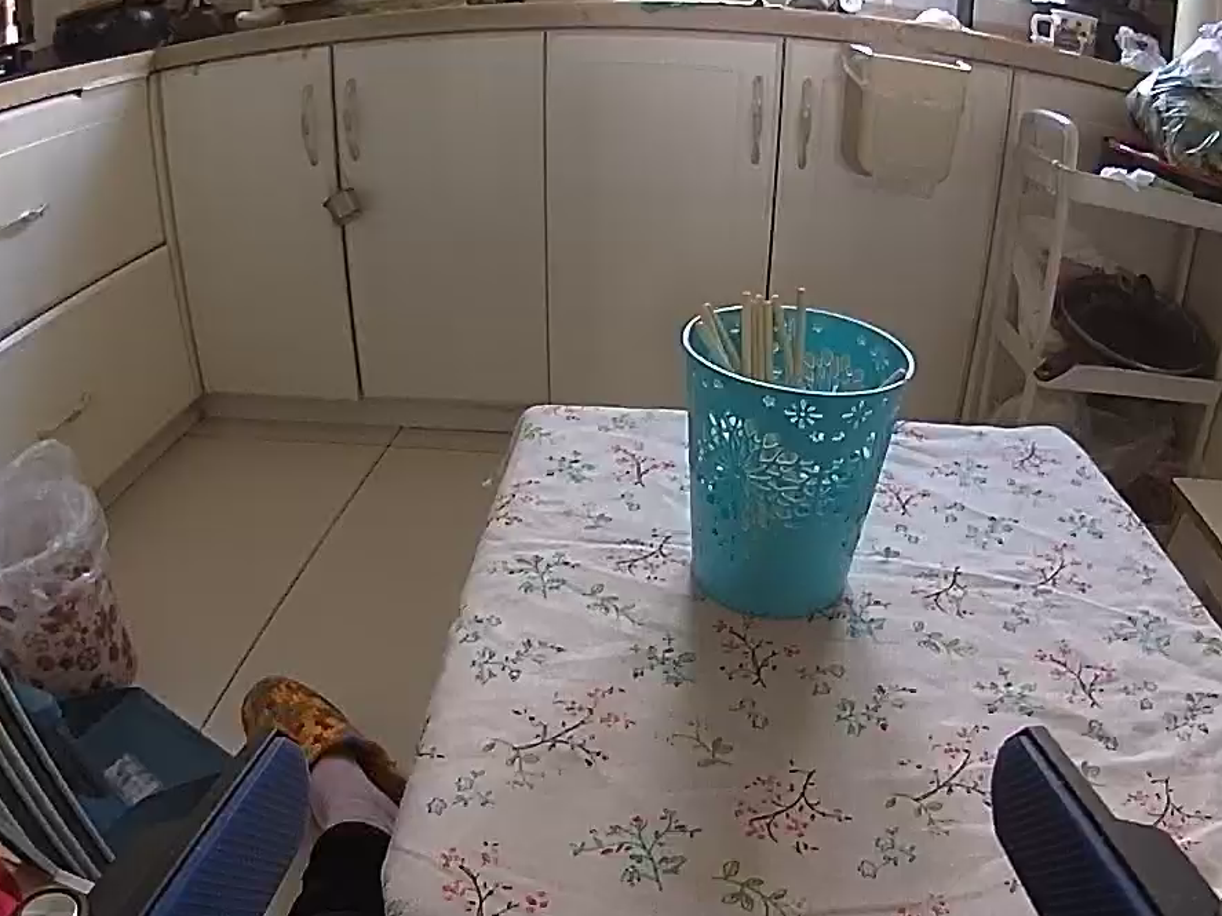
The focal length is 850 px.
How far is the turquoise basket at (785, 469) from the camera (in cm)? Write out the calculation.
Physical size: about 11.1 cm
Opposite edges: (691, 468), (883, 459)
Size in the image = sqrt((883 - 691)^2 + (468 - 459)^2) = 192 px
Distance = focal length * physical size / size in the image = 850 * 11.1 / 192 = 49.1 cm
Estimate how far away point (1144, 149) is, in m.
1.033
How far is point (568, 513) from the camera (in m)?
0.606
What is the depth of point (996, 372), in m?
1.331
